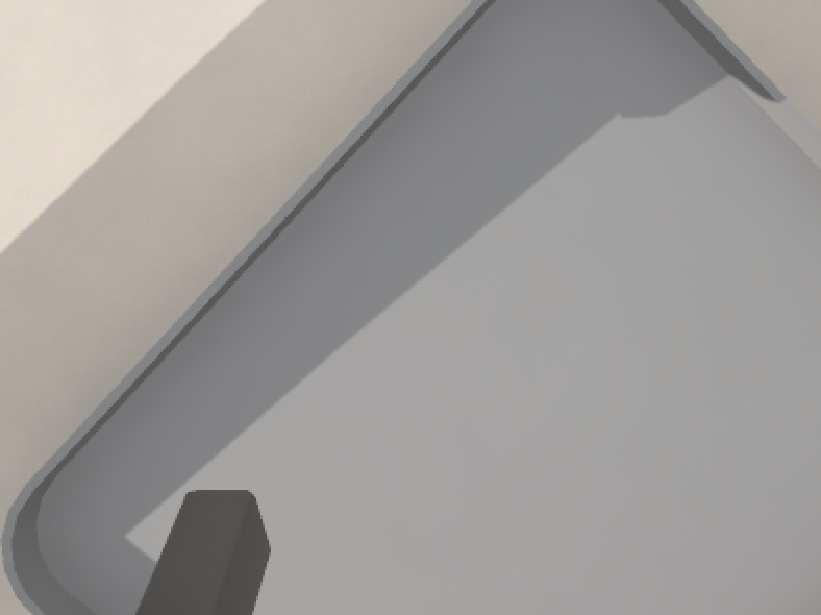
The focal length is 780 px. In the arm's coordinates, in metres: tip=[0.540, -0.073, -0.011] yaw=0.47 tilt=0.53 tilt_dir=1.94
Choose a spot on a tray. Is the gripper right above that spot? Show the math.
Tray: pixel (553, 363)
Spot straight below the gripper: (535, 417)
Offset right in the image ≈ 0.004 m
Offset up in the image ≈ 0.015 m
Image right, in the arm's axes = (cos(yaw), sin(yaw)) = (cos(0.47), sin(0.47)) = (0.892, 0.453)
Image up, in the arm's axes = (-sin(yaw), cos(yaw)) = (-0.453, 0.892)
Move = offset right * image right + offset up * image up = 0.004 * (0.892, 0.453) + 0.015 * (-0.453, 0.892) = (-0.003, 0.015) m
Goal = tip + move = (0.540, -0.073) + (-0.003, 0.015) = (0.537, -0.058) m
Distance to move = sqrt((-0.003)^2 + 0.015^2) = 0.015 m
Lined up (within 0.02 m)? 0.015 < 0.02, so yes
